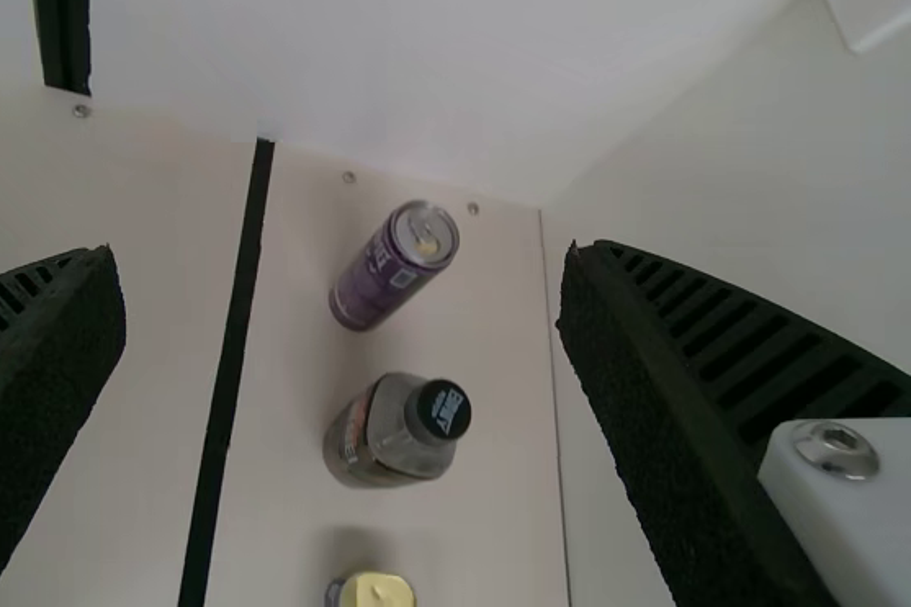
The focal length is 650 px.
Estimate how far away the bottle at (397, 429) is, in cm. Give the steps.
Physical span ≈ 7.5 cm
Edges: (397, 373), (397, 485)
Span in the image = 485 - 373 = 112 px
Distance from the camera = focal length * physical span / span in the image = 650 * 7.5 / 112 = 43.5 cm
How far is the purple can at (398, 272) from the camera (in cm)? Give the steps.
Physical span ≈ 5.1 cm
Edges: (369, 243), (416, 290)
Span in the image = sqrt((416 - 369)^2 + (290 - 243)^2) = 66 px
Distance from the camera = focal length * physical span / span in the image = 650 * 5.1 / 66 = 50.2 cm
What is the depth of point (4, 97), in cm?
56.0
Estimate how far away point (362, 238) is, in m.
0.629
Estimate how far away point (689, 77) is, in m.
0.540
